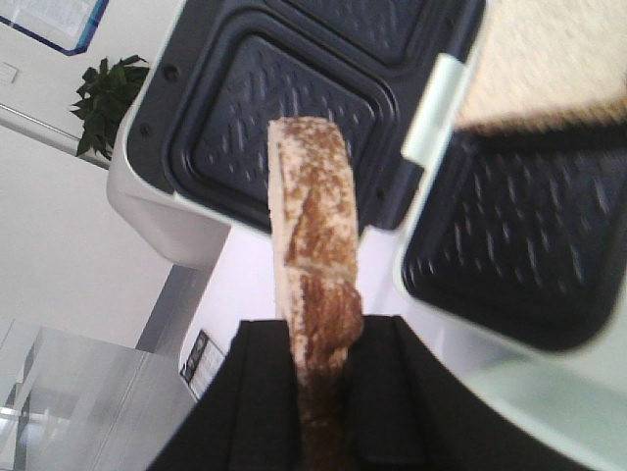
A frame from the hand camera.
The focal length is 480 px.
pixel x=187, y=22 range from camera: 28.3 cm
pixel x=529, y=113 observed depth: 26.8 cm
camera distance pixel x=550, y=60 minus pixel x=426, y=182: -5.9 cm
